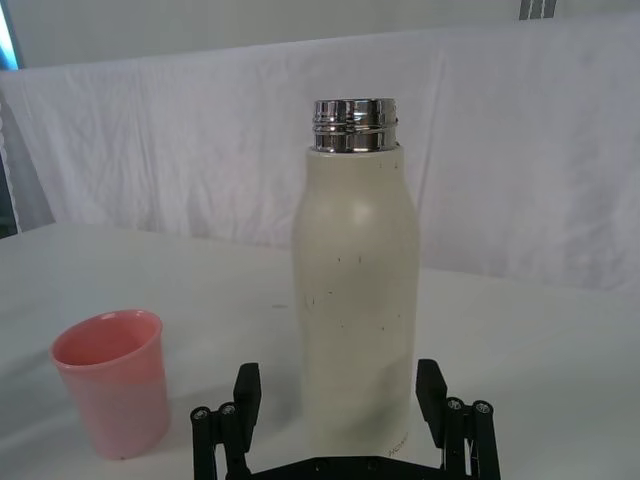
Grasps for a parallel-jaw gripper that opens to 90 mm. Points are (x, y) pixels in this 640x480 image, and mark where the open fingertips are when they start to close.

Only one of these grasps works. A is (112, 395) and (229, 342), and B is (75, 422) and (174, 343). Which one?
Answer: B

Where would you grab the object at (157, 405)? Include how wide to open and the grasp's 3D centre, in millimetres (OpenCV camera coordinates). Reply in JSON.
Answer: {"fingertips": [[40, 396], [182, 347]], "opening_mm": 89, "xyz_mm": [-141, 85, 269]}

